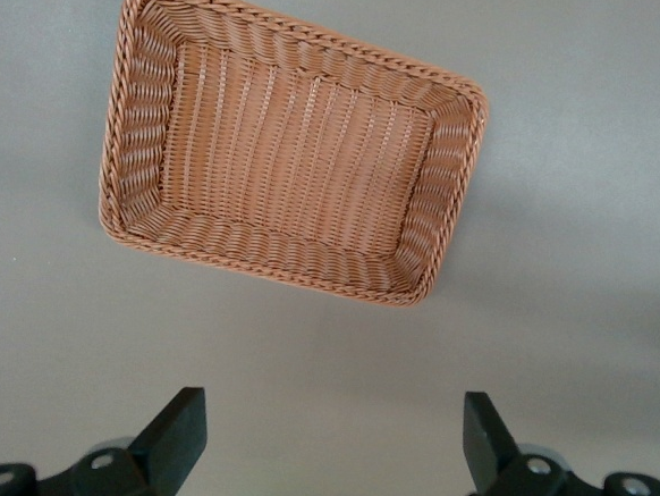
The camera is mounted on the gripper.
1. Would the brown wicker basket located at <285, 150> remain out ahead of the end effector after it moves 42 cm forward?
no
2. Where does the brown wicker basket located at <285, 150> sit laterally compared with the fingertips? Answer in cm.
Seen from the wrist camera, the brown wicker basket located at <285, 150> is offset from the fingertips by 7.4 cm left.
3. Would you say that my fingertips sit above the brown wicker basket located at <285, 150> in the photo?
No.
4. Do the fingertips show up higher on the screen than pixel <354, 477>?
Yes.
